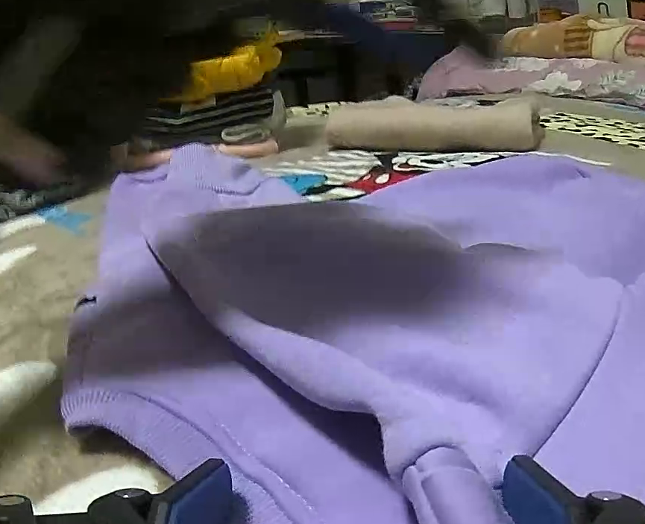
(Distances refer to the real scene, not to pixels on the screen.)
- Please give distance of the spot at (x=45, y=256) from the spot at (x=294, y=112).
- 87 cm.
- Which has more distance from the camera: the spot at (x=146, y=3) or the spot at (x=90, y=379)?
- The spot at (x=90, y=379).
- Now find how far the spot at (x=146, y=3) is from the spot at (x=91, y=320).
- 15 cm.
